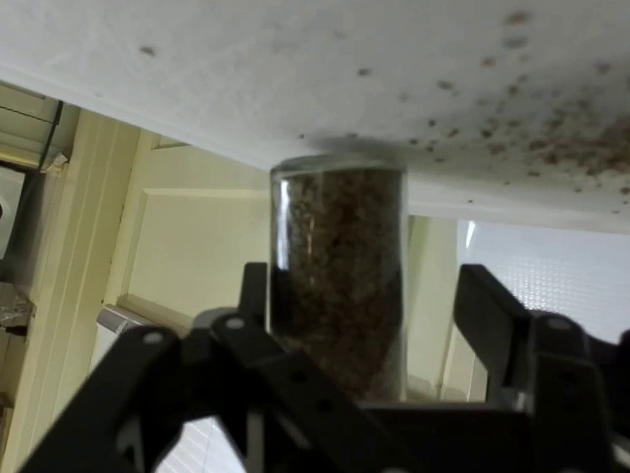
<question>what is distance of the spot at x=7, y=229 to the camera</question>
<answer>Around 51.6 in.</answer>
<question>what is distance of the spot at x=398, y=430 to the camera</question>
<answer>Around 3.6 in.</answer>
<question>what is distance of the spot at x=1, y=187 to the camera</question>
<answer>Around 50.7 in.</answer>
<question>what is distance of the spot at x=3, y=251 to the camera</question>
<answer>Around 51.6 in.</answer>
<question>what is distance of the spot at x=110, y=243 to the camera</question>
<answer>Around 48.1 in.</answer>
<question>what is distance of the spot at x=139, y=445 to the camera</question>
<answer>Around 3.6 in.</answer>
